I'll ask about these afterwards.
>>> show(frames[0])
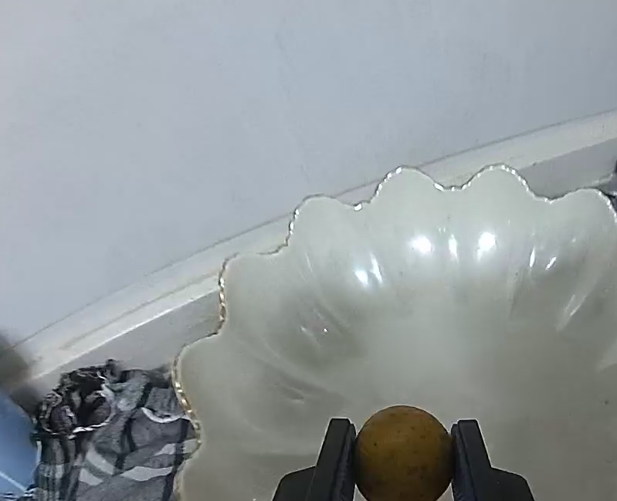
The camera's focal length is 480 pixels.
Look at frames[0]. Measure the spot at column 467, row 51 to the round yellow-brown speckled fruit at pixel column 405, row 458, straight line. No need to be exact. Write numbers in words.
two hundred fifty-nine millimetres
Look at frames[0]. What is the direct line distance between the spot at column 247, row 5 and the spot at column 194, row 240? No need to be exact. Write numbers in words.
one hundred thirty-six millimetres
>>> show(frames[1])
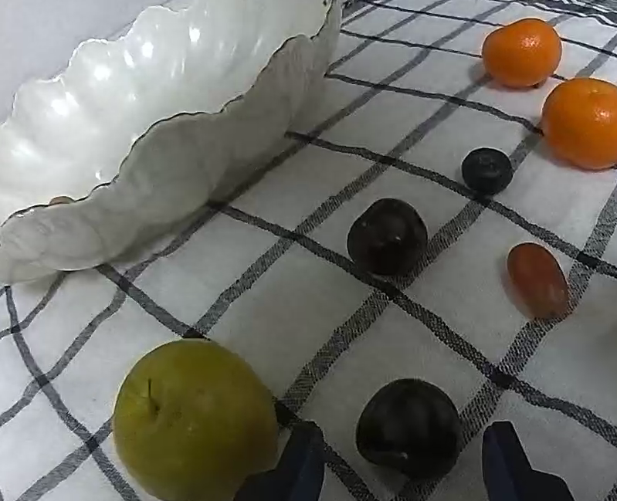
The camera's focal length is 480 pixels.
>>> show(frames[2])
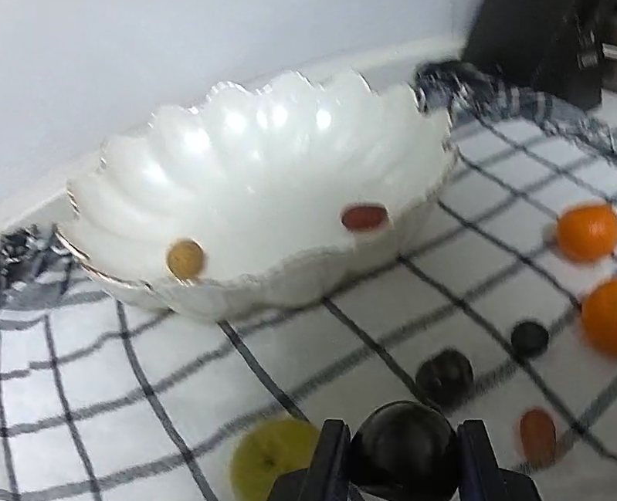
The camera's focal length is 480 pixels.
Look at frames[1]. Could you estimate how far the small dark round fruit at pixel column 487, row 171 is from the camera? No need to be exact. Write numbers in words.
one hundred eighty-four millimetres
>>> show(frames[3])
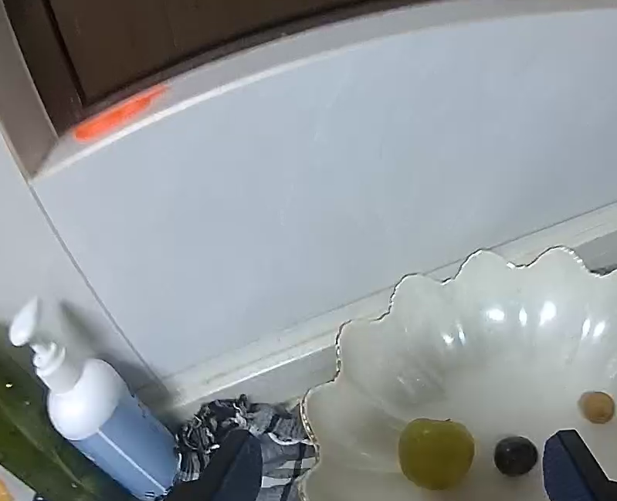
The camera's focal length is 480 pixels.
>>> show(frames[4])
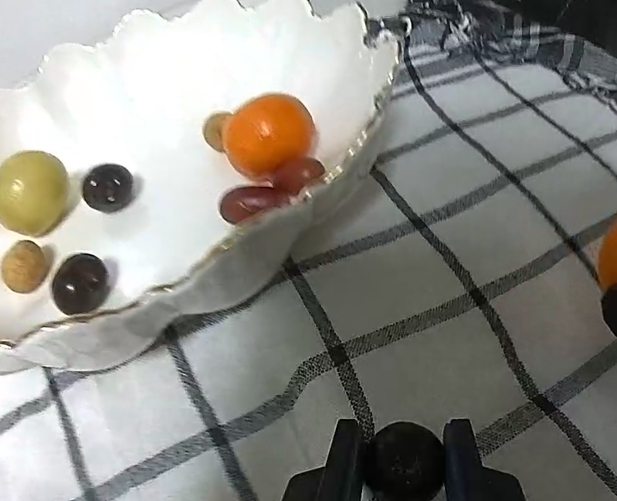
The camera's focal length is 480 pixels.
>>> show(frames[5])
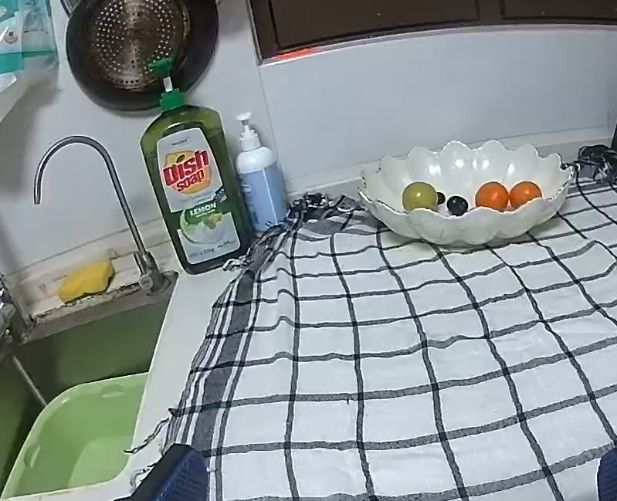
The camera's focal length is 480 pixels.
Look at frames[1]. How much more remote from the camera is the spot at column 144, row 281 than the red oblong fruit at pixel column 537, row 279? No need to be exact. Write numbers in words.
seventy-five millimetres
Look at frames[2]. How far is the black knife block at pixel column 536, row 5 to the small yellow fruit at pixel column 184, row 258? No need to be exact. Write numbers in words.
four hundred eighteen millimetres
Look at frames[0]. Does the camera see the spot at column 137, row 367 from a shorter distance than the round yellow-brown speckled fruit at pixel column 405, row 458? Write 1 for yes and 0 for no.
0
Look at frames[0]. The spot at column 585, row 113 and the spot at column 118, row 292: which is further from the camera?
the spot at column 585, row 113
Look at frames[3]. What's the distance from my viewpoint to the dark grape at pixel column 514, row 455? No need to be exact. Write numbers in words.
two hundred forty-eight millimetres
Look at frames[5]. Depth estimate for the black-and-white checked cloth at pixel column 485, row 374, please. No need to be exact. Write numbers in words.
three hundred fifty-two millimetres
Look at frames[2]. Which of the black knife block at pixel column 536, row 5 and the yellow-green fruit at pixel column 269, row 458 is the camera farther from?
the black knife block
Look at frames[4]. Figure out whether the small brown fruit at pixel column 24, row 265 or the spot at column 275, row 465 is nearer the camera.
the spot at column 275, row 465
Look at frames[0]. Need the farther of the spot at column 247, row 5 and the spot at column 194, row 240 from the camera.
the spot at column 194, row 240
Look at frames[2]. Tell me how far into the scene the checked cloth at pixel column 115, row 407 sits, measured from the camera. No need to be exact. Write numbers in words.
two hundred fifty-seven millimetres
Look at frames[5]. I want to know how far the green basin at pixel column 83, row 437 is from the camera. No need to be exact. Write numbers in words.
six hundred eighty-six millimetres
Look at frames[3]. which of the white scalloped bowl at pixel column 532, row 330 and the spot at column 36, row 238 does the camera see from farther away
the white scalloped bowl at pixel column 532, row 330
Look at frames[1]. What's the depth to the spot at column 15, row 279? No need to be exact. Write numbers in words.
one hundred ninety-nine millimetres
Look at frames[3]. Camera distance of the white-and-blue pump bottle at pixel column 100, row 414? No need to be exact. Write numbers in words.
two hundred seventy-one millimetres
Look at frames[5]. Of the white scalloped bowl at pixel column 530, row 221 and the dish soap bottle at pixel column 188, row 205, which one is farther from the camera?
the dish soap bottle
